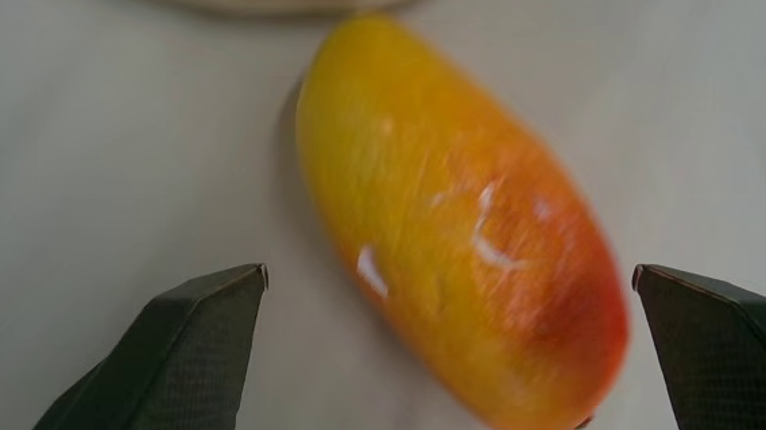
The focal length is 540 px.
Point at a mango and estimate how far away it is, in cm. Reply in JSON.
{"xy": [459, 225], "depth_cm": 10.9}
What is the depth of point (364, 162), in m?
0.113
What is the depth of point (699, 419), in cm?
8.0
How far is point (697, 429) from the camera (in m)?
0.080
